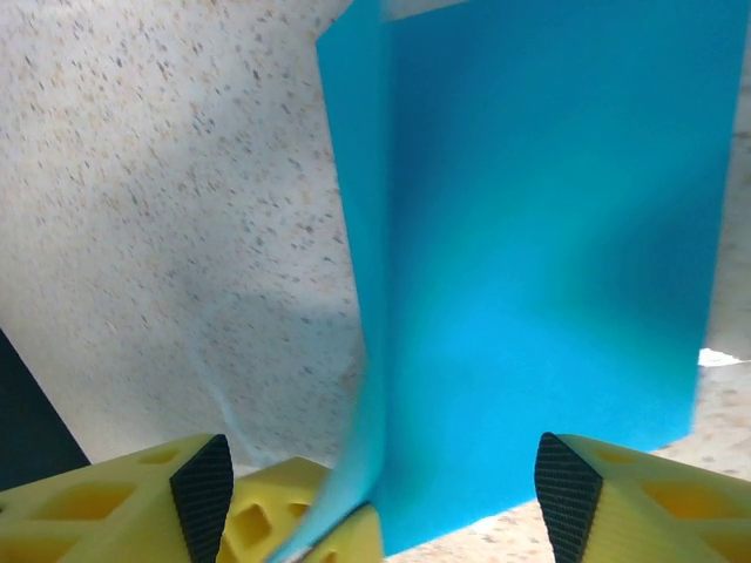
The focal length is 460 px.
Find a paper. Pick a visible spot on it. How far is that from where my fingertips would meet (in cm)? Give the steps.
Where the fingertips would meet: pixel (384, 456), depth ≈ 9.3 cm
Paper: pixel (528, 235), depth ≈ 11.1 cm
Ahead = object depth − fingertip depth = 11.1 − 9.3 = 1.8 cm
Right of the fingertips ≈ 3.5 cm
Down from the fingertips ≈ -4.7 cm
Distance = √(ahead² + right² + down²) = √(1.8² + 3.5² + (-4.7)²) = 6.1 cm
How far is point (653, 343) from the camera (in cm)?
10.5
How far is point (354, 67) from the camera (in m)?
0.119
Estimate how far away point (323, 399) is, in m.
0.199
